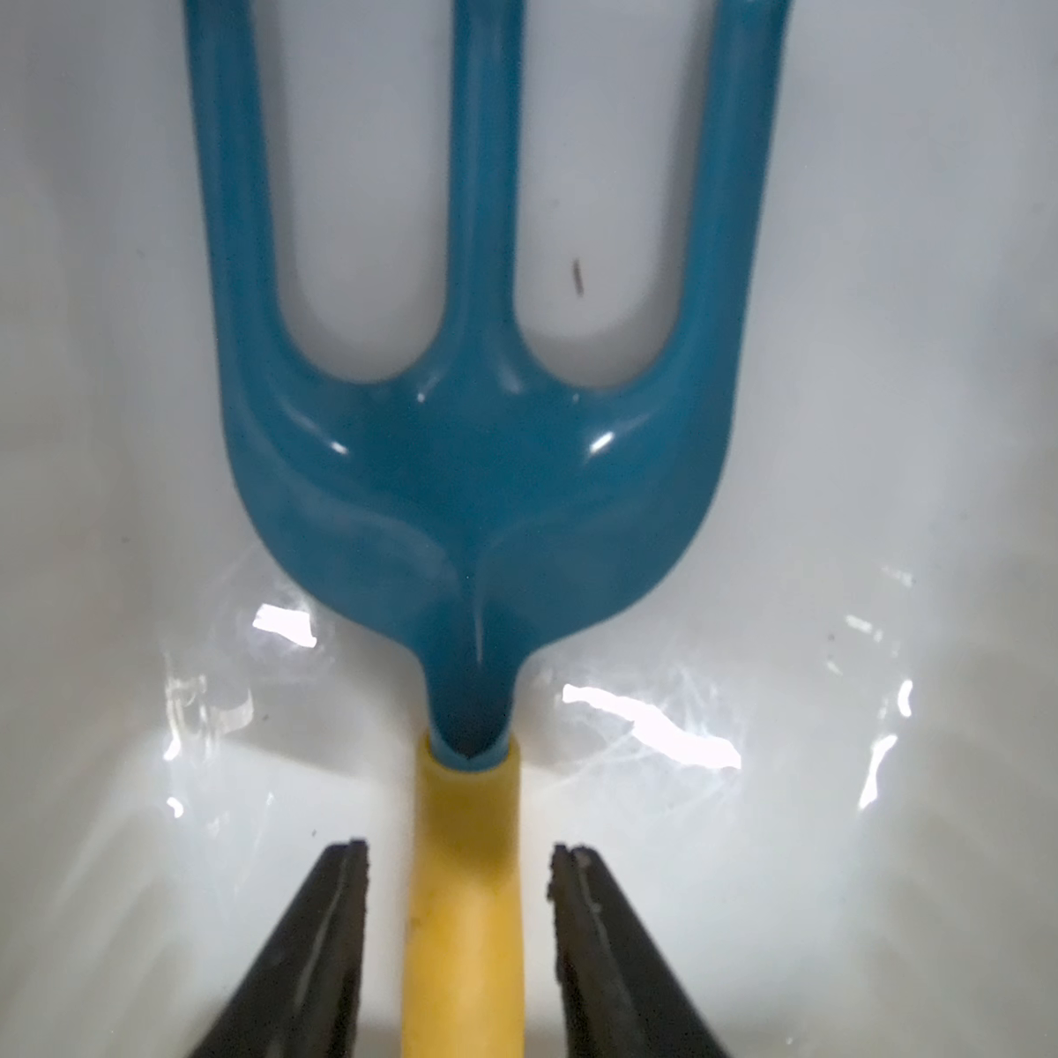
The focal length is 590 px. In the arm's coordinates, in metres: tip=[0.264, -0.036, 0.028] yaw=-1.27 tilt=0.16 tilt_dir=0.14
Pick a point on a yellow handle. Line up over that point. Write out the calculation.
Yellow handle: pixel (462, 979)
Where the gripper would land: (454, 835)
Gap right in the picture ≈ 0.001 m
Gap up in the picture ≈ -0.020 m
Picture right, in the arm's axes = (cos(yaw), sin(yaw)) = (cos(-1.27), sin(-1.27)) = (0.296, -0.955)
Picture up, in the arm's axes = (-sin(yaw), cos(yaw)) = (0.955, 0.296)
Move = gap right × picture right + gap up × picture up = 0.001 × (0.296, -0.955) + (-0.020) × (0.955, 0.296) = (-0.019, -0.007) m
Goal = tip + move = (0.264, -0.036) + (-0.019, -0.007) = (0.245, -0.043) m
Length of the move = √((-0.019)² + (-0.007)²) = 0.02025 m
Already lined up (within 0.02 m)? 0.02025 ≥ 0.02, so no
